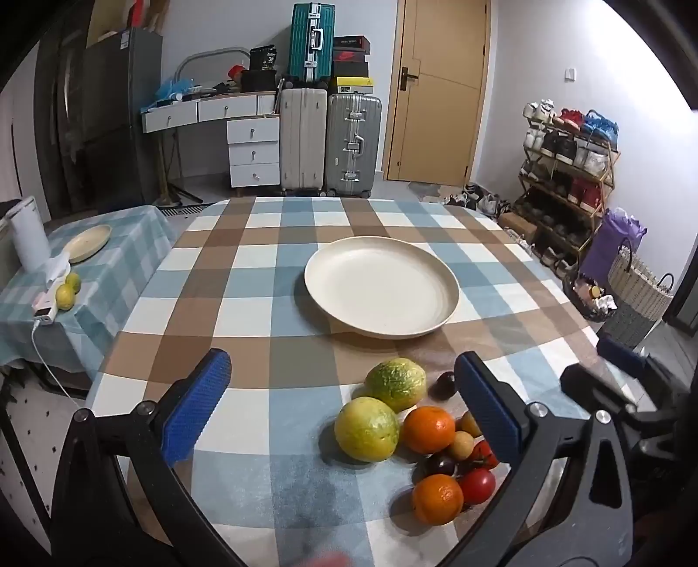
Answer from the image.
Which has the larger distance to the camera, the surface at (257, 113) or the surface at (462, 369)?
Answer:
The surface at (257, 113)
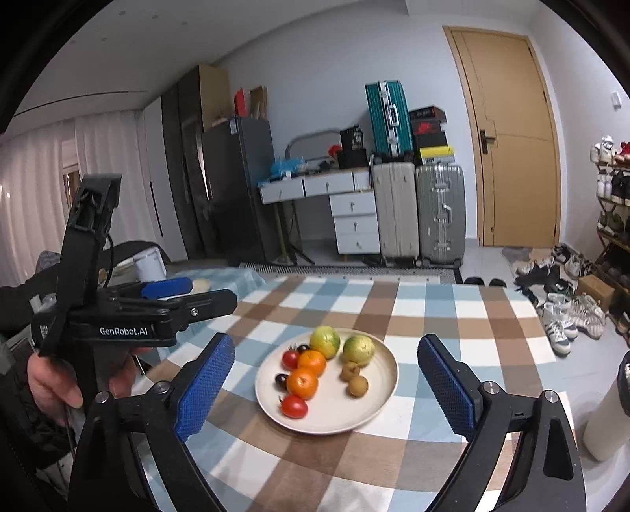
Which has the larger distance to the camera, the surface at (340, 381) or the surface at (299, 207)?
Answer:
The surface at (299, 207)
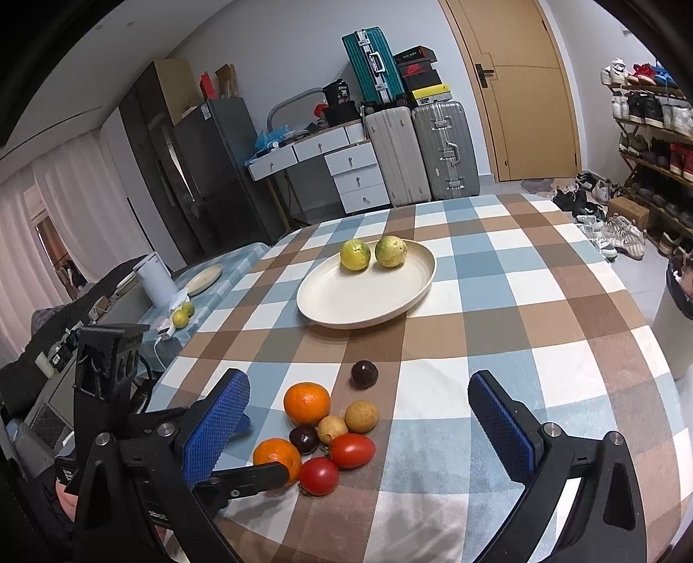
Which has the larger distance to the camera, the surface at (488, 396) or the surface at (419, 147)?
Answer:
The surface at (419, 147)
